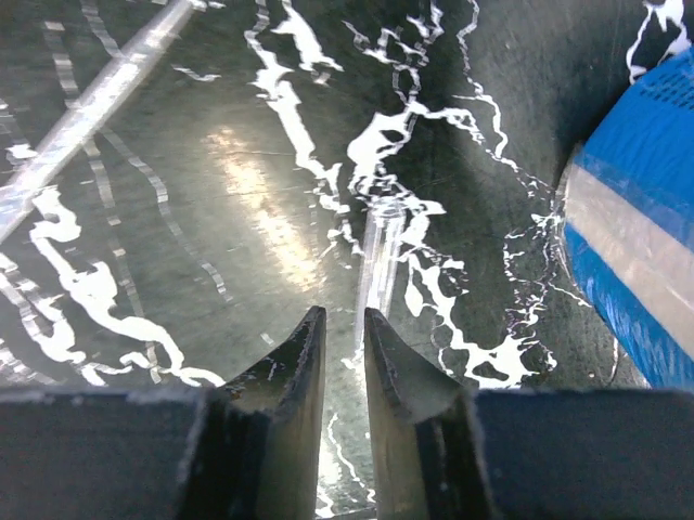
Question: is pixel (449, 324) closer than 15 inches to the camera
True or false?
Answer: true

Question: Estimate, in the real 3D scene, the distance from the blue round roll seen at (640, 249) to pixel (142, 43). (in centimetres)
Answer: 15.7

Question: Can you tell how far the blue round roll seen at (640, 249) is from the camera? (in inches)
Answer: 4.1

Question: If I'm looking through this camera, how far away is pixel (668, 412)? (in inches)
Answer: 1.3

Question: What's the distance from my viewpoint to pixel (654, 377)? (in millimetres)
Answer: 111

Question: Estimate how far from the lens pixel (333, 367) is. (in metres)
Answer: 0.203

